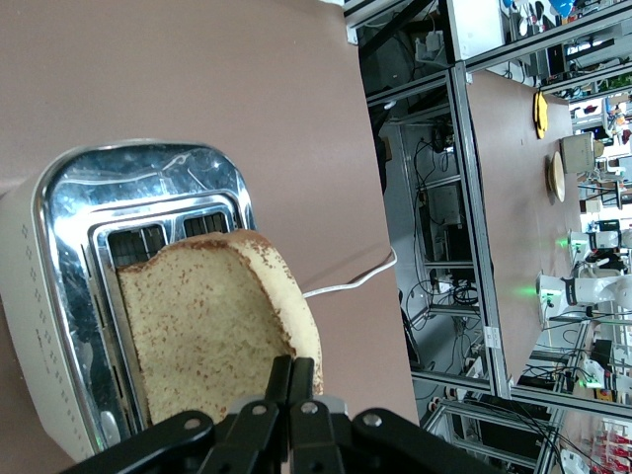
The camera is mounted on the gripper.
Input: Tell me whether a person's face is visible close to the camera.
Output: No, none is visible.
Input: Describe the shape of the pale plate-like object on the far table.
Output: Round and flat.
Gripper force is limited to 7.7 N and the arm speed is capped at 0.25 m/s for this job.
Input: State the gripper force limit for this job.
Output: 7.7 N
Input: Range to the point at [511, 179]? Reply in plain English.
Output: About 153.5 cm from the camera.
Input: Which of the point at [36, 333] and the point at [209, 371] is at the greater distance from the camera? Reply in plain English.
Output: My answer is the point at [36, 333].
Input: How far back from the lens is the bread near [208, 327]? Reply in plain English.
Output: Its depth is about 19.3 cm.
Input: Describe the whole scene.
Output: A slice of bread sits at the slots of a shiny metal and white toaster on a brownish tabletop, with black gripper fingers at the bottom edge. In the background is a cluttered lab with metal frames, cables, another table and white robot arms with green lights.
